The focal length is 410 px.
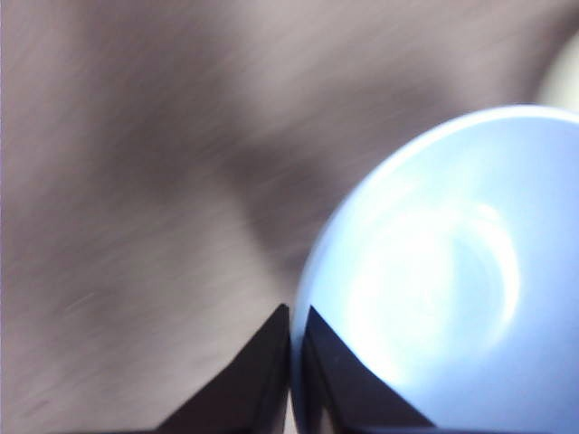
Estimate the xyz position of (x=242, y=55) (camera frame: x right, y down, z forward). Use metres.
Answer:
(-0.027, -0.081, 0.206)

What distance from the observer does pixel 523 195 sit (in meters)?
0.144

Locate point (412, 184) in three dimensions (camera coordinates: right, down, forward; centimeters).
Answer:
(3.9, -1.1, 13.7)

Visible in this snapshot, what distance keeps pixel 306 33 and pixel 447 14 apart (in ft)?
0.266

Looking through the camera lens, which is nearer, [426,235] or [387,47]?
[426,235]

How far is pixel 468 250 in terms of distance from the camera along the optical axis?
0.155 m

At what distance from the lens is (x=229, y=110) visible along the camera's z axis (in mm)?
204

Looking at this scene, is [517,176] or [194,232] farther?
[194,232]

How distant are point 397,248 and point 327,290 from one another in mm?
32

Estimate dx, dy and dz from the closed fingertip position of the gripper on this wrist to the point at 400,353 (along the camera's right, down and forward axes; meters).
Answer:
(0.038, 0.021, 0.031)

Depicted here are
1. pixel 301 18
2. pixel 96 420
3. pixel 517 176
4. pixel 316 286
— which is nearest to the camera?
pixel 316 286

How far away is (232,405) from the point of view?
2.86 inches

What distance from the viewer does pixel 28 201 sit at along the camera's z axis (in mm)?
186

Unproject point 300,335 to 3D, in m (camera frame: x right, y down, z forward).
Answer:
(0.001, 0.029, 0.100)

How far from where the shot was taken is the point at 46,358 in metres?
0.185

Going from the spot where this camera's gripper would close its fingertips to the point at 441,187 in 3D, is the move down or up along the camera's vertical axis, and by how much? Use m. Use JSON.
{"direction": "up", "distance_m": 0.040}

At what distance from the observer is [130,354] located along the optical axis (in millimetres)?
192

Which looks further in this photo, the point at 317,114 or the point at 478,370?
the point at 317,114

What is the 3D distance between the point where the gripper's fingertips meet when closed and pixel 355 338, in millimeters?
36

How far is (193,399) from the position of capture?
75mm

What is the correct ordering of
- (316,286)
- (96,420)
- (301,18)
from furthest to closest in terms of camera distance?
(301,18)
(96,420)
(316,286)

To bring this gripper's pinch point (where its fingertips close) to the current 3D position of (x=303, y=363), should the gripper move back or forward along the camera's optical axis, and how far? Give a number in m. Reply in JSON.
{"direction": "back", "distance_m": 0.021}

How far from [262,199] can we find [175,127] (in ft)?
0.180

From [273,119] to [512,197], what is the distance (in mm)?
116

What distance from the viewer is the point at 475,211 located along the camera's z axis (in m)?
0.150

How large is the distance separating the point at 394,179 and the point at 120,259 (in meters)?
0.133

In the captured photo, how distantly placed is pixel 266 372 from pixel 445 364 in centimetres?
9.9
